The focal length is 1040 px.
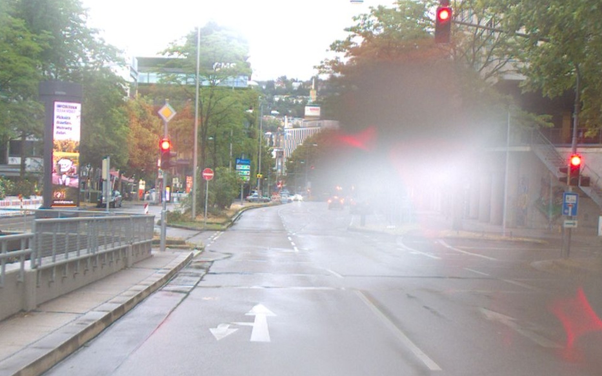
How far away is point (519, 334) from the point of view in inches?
537

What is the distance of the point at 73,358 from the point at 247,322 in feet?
13.1

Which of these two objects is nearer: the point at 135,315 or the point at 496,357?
the point at 496,357

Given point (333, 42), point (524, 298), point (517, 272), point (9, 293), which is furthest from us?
point (333, 42)

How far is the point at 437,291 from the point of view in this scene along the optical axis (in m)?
20.0

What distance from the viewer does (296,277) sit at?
2291 centimetres

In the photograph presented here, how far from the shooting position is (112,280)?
1918cm

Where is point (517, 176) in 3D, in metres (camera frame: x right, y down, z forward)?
(13.31, -0.67, 64.22)

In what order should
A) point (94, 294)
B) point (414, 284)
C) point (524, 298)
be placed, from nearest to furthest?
point (94, 294) < point (524, 298) < point (414, 284)

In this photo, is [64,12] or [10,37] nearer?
[10,37]

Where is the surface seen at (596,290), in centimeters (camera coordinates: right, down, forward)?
(598, 198, 2107)

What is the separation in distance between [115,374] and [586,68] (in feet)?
66.1

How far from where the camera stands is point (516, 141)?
63.3 meters

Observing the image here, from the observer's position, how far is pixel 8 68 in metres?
74.1

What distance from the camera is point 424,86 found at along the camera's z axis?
57.2 metres

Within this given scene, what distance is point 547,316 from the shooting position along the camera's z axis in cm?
1571

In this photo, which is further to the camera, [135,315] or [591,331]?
[135,315]

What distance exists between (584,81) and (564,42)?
5.05m

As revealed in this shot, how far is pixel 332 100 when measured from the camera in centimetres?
6460

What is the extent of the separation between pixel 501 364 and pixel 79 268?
27.9 ft

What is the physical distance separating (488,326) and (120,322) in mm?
5083

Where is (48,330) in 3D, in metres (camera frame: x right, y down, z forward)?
(-2.81, 1.51, 11.55)

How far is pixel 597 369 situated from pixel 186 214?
5034cm
